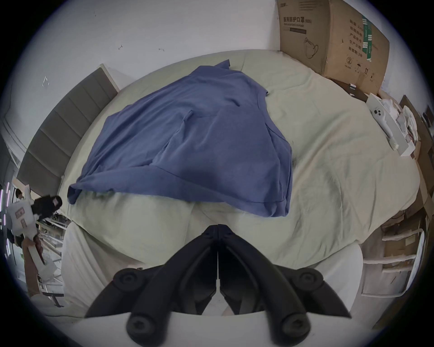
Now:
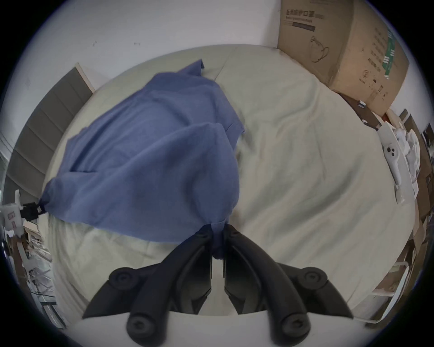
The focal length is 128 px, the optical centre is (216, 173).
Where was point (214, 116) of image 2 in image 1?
[247, 87]
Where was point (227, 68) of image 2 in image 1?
[246, 65]
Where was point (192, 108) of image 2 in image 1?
[232, 84]
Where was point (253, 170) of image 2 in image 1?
[275, 107]
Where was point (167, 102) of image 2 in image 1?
[212, 81]
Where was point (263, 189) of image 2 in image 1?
[283, 114]
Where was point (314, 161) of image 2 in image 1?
[310, 106]
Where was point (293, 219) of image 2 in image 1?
[305, 127]
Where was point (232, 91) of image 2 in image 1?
[253, 77]
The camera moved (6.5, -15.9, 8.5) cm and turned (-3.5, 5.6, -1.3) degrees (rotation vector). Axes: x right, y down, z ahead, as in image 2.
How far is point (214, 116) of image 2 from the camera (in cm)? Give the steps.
Same point in image 1: (247, 87)
Lens distortion: too large to triangulate
Depth by eye ≈ 20.4 cm
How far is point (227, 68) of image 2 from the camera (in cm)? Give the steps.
Same point in image 1: (246, 65)
Lens distortion: too large to triangulate
Depth by eye ≈ 30.7 cm
